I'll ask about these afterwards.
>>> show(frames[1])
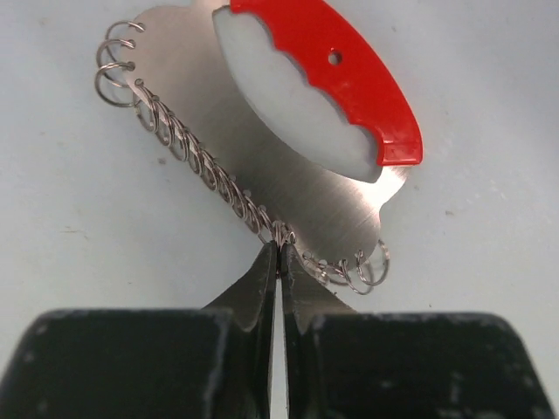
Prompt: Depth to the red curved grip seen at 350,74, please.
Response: 148 mm.

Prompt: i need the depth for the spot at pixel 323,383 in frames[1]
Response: 34 mm.

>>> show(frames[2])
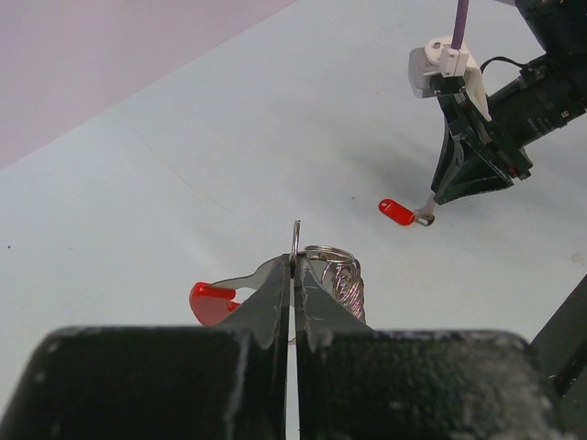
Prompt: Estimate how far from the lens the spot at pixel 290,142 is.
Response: 533 mm.

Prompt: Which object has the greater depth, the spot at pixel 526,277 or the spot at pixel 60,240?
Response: The spot at pixel 60,240.

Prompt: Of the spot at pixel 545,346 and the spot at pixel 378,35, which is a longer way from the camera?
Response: The spot at pixel 378,35.

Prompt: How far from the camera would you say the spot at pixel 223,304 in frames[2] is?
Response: 196 mm.

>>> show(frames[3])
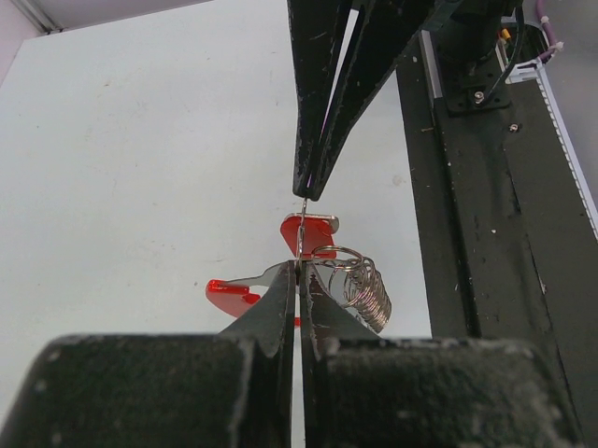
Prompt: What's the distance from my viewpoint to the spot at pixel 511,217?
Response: 369 mm.

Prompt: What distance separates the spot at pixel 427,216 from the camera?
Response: 398 mm.

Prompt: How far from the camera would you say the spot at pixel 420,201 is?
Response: 407 mm.

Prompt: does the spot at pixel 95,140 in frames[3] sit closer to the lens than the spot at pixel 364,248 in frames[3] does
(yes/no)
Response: No.

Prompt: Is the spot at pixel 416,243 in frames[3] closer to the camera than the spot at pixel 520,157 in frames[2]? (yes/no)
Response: No.

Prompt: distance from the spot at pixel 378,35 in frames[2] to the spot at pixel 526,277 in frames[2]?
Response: 492 mm.

